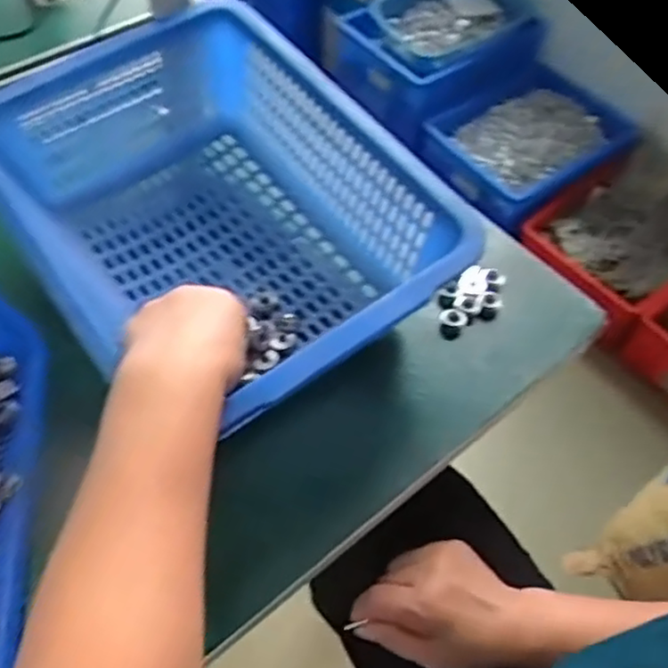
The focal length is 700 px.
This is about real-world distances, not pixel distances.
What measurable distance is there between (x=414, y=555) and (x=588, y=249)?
100.9 cm

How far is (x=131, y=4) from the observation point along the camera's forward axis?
665 mm

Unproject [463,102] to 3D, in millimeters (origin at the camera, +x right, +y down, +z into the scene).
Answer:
(263, -469, 1418)

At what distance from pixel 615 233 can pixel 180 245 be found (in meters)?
1.035

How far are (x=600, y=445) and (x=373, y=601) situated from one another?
896 mm

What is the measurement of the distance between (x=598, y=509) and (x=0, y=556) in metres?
1.126

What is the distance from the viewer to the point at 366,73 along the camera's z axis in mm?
1552

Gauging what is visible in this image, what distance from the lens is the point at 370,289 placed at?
1.918 ft

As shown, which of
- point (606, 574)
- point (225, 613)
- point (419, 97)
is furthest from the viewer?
point (419, 97)

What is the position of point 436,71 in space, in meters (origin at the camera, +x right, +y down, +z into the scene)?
(0.204, -0.519, 1.384)

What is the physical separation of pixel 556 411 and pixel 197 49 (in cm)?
89.5

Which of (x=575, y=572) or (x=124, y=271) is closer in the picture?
(x=124, y=271)

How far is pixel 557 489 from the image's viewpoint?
4.226 ft

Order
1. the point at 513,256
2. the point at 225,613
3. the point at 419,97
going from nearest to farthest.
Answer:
the point at 225,613 < the point at 513,256 < the point at 419,97

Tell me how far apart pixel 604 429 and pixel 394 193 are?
36.08 inches

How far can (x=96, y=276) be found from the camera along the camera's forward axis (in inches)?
23.27

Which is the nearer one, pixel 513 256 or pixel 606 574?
pixel 513 256

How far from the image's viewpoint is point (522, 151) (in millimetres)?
1438

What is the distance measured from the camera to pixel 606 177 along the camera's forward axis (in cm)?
144.0

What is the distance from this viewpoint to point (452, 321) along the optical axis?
580 millimetres

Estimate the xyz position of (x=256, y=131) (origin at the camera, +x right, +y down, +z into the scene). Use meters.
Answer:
(-0.071, -0.186, 0.641)

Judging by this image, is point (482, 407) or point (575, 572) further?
point (575, 572)

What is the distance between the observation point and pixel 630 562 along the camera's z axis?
1.153 metres
